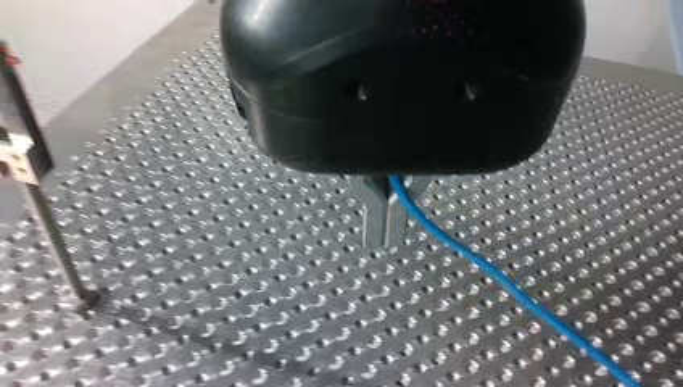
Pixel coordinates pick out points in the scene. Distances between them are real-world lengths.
pixel (239, 292)–pixel (625, 166) distance = 38.4 cm.
pixel (620, 258)–pixel (258, 258) distance = 27.7 cm.
pixel (116, 54)–pixel (622, 181) distance = 139.4 cm.
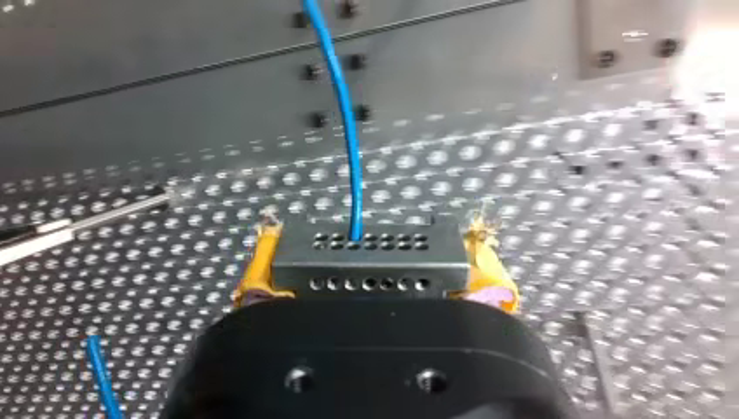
pixel (243, 191)–pixel (699, 215) distance = 28.6 cm.
pixel (671, 306)–pixel (169, 100) distance = 35.1 cm.
pixel (443, 142)–pixel (650, 302) distance = 15.9 cm.
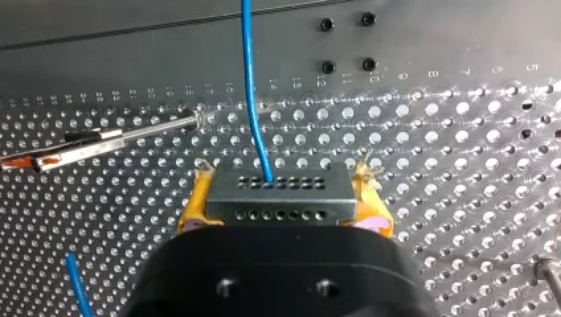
pixel (320, 114)–pixel (211, 118) distance = 10.1 cm.
pixel (163, 42)–pixel (326, 29) distance = 14.6 cm.
pixel (488, 182)–pixel (233, 37) distance = 22.4 cm.
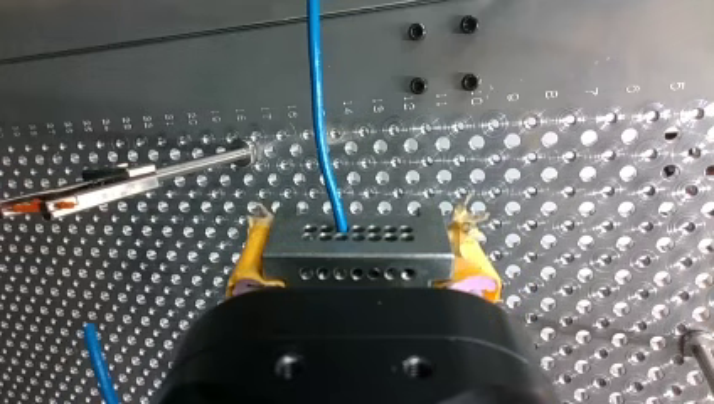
the perforated table located at (590, 169)–pixel (29, 29) distance = 42.0 cm.
pixel (113, 352)–pixel (86, 384) distance = 5.9 cm.
pixel (179, 37)–pixel (586, 308) distance = 32.1 cm.
